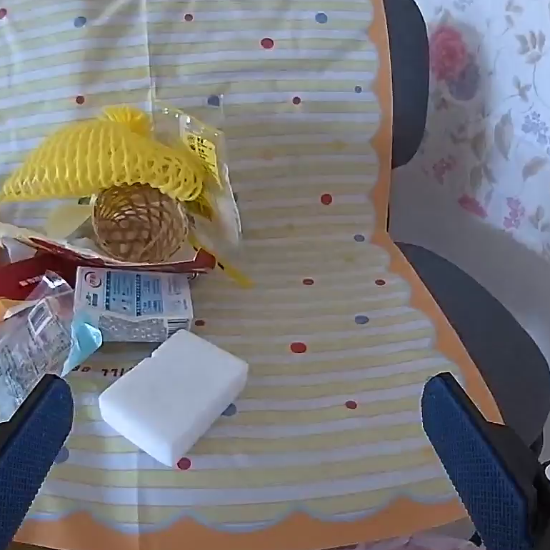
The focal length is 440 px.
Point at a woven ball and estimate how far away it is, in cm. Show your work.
Location: (139, 223)
Edge pixels: (93, 223), (187, 223)
Size in the image = 187 - 93 = 94 px
True size ~ 9.1 cm
Distance from the camera = focal length * true size / size in the image = 440 * 9.1 / 94 = 42.6 cm
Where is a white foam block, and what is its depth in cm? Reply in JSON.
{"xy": [175, 394], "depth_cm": 30.4}
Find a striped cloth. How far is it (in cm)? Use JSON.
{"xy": [321, 456], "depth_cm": 29.7}
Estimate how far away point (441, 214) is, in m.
0.825
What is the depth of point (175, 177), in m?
0.368
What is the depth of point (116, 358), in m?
0.371
